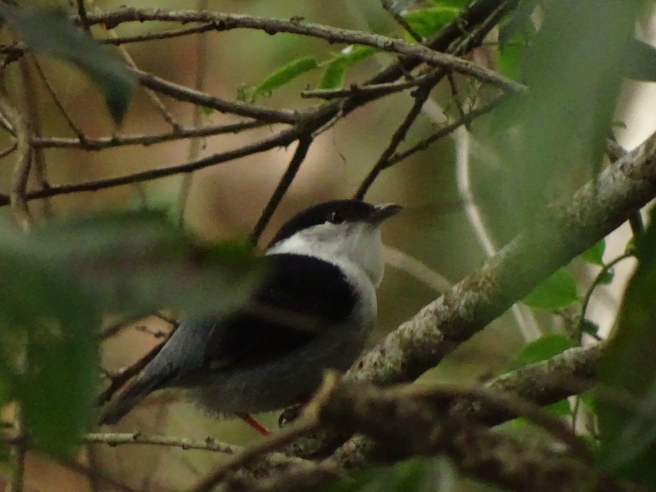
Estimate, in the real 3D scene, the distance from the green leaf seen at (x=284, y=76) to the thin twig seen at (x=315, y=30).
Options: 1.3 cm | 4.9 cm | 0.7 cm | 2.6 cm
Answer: 2.6 cm
